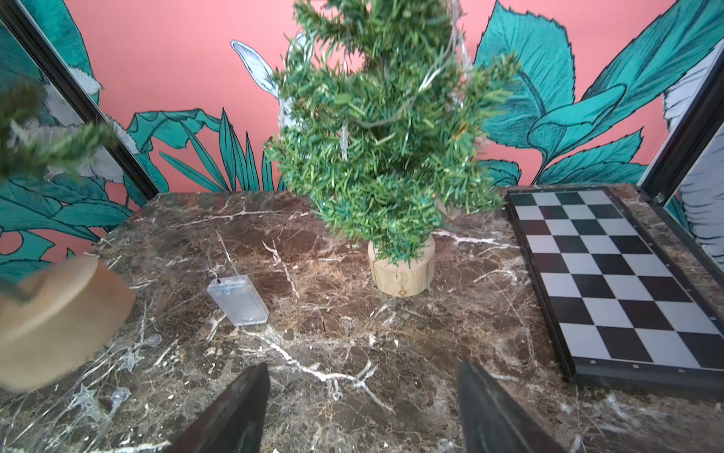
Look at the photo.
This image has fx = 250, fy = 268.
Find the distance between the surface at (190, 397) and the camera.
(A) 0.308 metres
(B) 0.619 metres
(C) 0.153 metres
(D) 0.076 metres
(A) 0.308 metres
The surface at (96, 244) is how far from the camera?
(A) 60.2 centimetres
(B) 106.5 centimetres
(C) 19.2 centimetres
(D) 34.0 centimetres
(A) 60.2 centimetres
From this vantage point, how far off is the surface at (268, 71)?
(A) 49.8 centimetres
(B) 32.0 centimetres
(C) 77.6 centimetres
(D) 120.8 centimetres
(A) 49.8 centimetres
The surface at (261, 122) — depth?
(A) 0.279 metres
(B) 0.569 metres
(B) 0.569 metres
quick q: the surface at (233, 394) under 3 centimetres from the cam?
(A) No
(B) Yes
(A) No
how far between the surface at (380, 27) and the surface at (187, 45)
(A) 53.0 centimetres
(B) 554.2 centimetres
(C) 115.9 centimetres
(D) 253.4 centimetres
(A) 53.0 centimetres
